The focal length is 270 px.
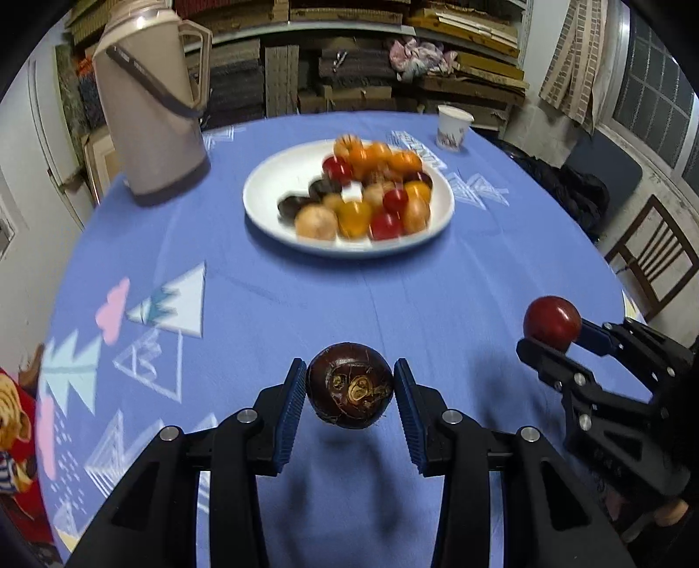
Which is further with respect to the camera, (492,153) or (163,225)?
(492,153)

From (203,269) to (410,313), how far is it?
0.726 ft

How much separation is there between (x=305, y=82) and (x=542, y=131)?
1535 millimetres

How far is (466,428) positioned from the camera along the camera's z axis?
0.220 ft

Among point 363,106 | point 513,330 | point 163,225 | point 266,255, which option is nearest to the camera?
point 513,330

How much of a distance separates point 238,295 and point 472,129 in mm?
1666

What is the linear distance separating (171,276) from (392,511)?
311 millimetres

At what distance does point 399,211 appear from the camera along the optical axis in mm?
255

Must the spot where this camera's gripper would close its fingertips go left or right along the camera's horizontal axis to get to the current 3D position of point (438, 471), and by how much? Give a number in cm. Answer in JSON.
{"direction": "right", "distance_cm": 2.5}

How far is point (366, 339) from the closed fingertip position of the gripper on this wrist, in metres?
0.10

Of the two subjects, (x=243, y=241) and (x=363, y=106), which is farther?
(x=363, y=106)

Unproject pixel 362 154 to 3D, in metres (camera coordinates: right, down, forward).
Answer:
(0.016, -0.193, 0.327)

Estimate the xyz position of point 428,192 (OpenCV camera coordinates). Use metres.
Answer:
(0.091, -0.124, 0.290)

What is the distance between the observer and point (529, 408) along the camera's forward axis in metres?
0.19

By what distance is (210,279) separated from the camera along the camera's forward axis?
0.835ft

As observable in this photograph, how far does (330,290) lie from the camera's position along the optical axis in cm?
25.1

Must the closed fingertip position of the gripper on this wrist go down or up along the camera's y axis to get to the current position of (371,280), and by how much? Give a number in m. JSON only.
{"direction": "up", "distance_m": 0.052}

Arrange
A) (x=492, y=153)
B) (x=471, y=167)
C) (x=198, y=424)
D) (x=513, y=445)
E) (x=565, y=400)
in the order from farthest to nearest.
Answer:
1. (x=492, y=153)
2. (x=471, y=167)
3. (x=198, y=424)
4. (x=565, y=400)
5. (x=513, y=445)

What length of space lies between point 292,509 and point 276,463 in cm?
13.5

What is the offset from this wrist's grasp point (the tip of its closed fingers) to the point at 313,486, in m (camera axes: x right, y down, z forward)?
(-0.026, 0.099, 0.024)

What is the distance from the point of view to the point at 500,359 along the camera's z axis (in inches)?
8.49

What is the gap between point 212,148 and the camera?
442 millimetres

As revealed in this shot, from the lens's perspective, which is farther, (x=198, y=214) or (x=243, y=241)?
(x=198, y=214)

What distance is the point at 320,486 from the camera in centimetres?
15.5

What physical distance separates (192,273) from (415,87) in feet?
4.80

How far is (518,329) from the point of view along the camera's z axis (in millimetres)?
234

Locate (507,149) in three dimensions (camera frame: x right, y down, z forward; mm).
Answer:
(968, -915, 1272)
